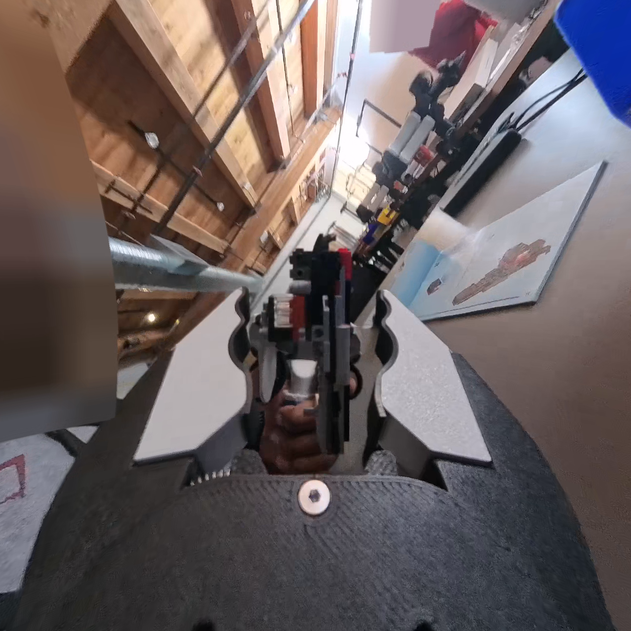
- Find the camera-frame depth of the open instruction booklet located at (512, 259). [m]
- 0.217 m
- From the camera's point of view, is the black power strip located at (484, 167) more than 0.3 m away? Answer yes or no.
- Yes
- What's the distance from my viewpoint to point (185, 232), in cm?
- 405.4 cm
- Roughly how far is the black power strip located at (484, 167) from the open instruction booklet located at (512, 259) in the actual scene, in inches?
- 10.6 in
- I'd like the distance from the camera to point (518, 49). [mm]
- 898 mm
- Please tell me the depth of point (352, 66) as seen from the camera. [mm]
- 4574 mm
